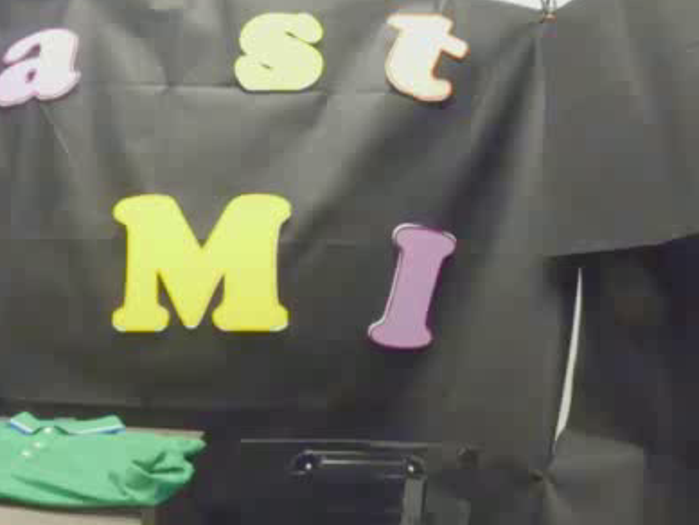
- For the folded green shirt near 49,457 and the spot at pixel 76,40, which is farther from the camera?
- the spot at pixel 76,40
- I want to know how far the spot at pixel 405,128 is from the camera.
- 50 in
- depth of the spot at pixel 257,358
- 45 in
